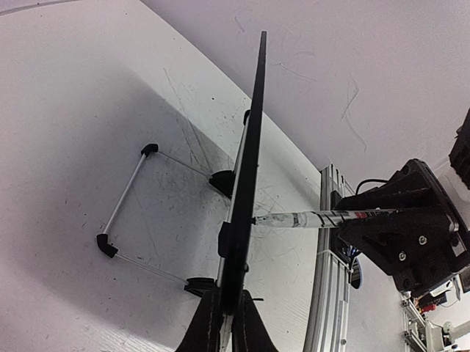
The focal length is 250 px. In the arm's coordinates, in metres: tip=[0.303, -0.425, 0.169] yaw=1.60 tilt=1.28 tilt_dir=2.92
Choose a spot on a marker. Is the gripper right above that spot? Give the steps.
Marker: at (327, 218)
Going straight down, the gripper lands at: (118, 321)
Offset right in the picture ~ 0.058 m
Offset up in the picture ~ 0.050 m
Picture right, in the arm's axes = (cos(yaw), sin(yaw)) = (cos(1.60), sin(1.60)) = (-0.029, 1.000)
Picture up, in the arm's axes = (-sin(yaw), cos(yaw)) = (-1.000, -0.029)
Move = offset right * picture right + offset up * picture up = 0.058 * (-0.029, 1.000) + 0.050 * (-1.000, -0.029) = (-0.052, 0.057) m
New position = tip + move = (0.303, -0.425) + (-0.052, 0.057) = (0.251, -0.368) m
Length of the move = sqrt((-0.052)**2 + 0.057**2) = 0.077 m
Lined up (within 0.02 m)? 0.077 >= 0.02, so no
